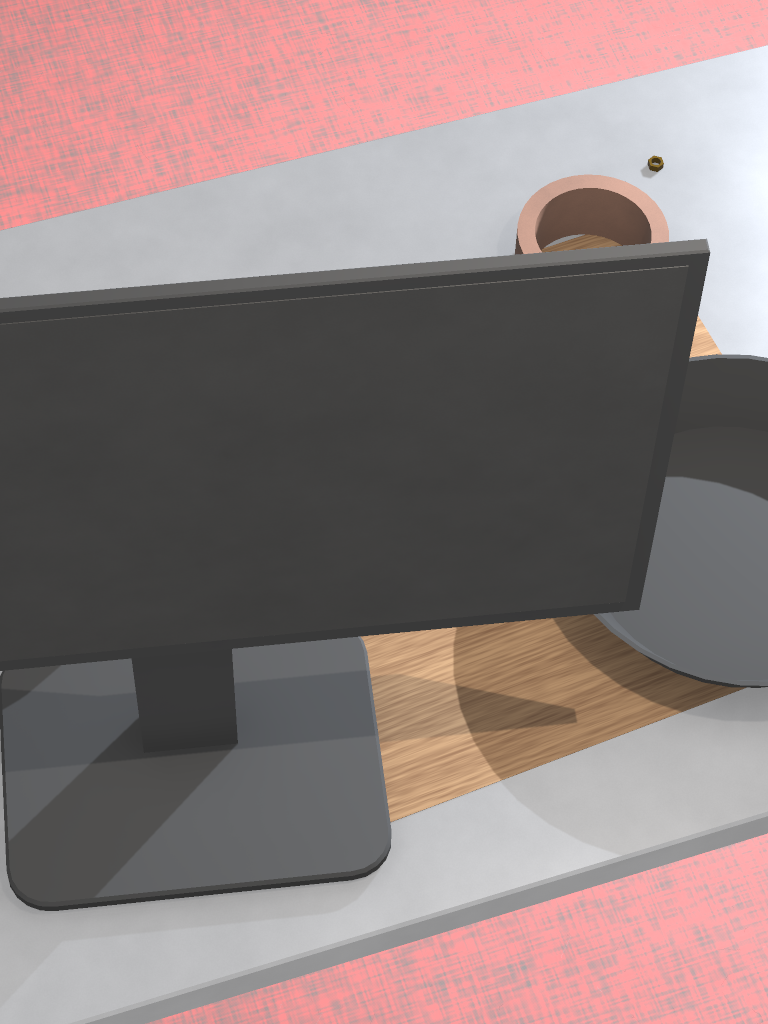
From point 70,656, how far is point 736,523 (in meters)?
0.452

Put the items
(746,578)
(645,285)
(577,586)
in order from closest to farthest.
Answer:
1. (645,285)
2. (577,586)
3. (746,578)

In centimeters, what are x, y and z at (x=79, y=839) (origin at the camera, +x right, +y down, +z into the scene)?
(-17.4, 18.7, 144.5)

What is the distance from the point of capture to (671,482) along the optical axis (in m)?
1.594

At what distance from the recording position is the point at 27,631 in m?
1.328

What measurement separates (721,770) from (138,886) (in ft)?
1.139

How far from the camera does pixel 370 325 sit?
114.3 centimetres

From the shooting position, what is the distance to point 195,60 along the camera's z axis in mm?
2980

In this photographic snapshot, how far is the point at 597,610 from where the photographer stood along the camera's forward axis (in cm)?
138.3

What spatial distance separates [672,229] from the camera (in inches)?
67.43

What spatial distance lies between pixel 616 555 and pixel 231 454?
0.236 metres

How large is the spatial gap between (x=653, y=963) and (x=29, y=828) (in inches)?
41.47

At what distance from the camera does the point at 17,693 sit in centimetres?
149.6

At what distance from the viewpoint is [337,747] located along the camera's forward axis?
58.29 inches

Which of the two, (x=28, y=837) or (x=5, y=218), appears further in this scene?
(x=5, y=218)

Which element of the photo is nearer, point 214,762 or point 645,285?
point 645,285

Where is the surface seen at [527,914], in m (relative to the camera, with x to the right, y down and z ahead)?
(0.136, 0.380, 2.392)
